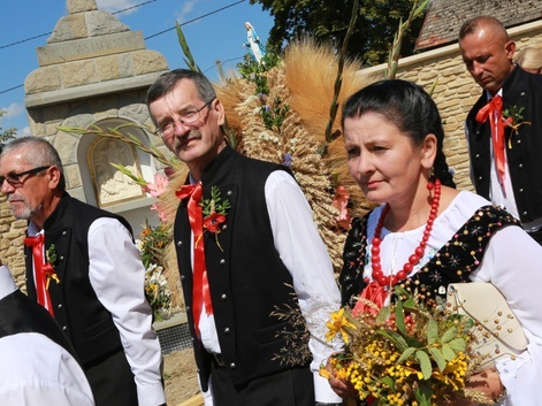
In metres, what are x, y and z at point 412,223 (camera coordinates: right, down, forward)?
(0.45, 0.07, 2.17)

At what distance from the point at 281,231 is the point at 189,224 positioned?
1.73 ft

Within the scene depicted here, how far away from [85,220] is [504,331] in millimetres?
2330

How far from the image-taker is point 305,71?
368 centimetres

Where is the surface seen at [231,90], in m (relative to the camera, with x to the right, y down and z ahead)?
(-0.22, -0.62, 3.75)

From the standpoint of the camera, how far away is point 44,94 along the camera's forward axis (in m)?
11.5

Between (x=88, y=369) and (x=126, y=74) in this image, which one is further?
(x=126, y=74)

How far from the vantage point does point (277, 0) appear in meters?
25.6

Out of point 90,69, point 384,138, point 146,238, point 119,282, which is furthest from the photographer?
point 90,69

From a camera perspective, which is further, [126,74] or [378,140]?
[126,74]

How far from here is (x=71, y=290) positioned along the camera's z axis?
11.5ft

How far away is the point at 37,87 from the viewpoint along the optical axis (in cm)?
1156

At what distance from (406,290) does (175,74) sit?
167 centimetres

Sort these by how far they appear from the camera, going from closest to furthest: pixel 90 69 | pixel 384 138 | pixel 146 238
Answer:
pixel 384 138 → pixel 146 238 → pixel 90 69

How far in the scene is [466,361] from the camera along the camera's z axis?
67.9 inches

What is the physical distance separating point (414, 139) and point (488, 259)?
431 millimetres

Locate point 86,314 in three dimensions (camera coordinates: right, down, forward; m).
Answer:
(-0.94, 0.57, 3.53)

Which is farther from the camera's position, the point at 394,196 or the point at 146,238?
the point at 146,238

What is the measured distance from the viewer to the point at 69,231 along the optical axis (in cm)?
358

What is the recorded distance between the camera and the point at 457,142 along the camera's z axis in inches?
464

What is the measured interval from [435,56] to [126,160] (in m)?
6.23

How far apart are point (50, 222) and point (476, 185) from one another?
2.44 metres

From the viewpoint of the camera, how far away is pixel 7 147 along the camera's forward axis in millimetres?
3845
